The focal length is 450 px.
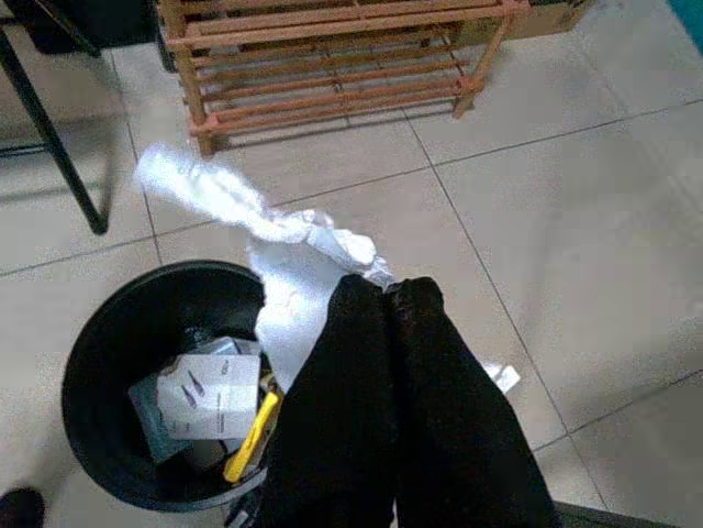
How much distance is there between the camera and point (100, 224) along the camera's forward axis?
0.724 metres

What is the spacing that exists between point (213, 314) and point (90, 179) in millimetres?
372

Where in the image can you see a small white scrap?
[499,378]

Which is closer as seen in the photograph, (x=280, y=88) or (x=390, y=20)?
(x=390, y=20)

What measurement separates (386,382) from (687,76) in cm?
136.6

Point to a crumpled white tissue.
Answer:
[236, 202]

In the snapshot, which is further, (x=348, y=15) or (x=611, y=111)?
(x=611, y=111)

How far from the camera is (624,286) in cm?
83.7

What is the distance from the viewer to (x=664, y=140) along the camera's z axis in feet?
3.205

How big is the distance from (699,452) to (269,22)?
3.177 feet

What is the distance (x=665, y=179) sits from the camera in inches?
36.90

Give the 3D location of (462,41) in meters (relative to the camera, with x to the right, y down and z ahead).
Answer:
(0.253, -0.502, 0.996)

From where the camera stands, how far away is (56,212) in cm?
74.8

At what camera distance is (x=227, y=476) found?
470 mm

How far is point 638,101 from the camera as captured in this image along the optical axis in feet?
3.317

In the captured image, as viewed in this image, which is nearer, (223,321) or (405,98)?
(223,321)

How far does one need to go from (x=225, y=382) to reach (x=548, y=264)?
62.0 centimetres

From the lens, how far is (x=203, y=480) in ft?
1.743

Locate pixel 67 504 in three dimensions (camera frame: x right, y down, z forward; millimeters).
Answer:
(-387, 330, 597)
